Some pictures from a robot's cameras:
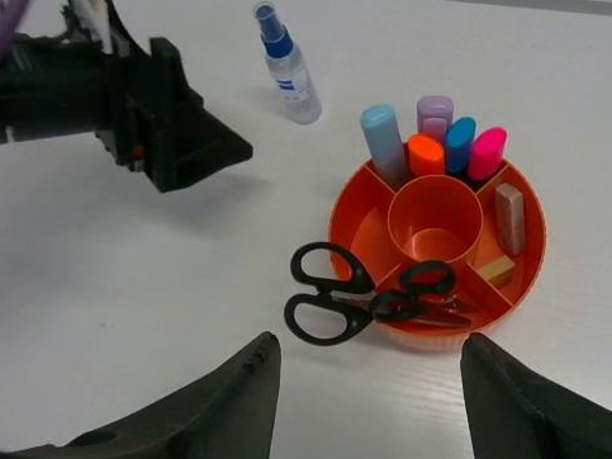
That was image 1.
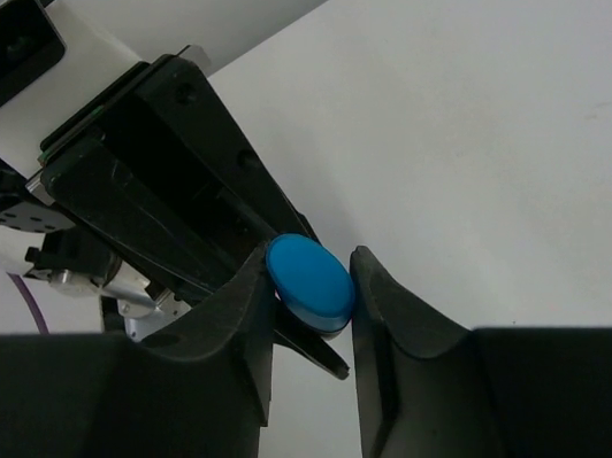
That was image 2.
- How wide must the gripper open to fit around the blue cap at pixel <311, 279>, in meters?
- 0.019 metres.
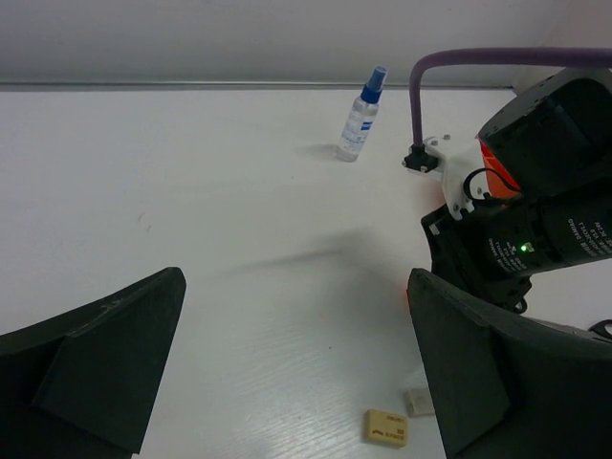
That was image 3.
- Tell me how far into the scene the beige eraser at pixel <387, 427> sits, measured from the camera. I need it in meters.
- 0.297 metres.
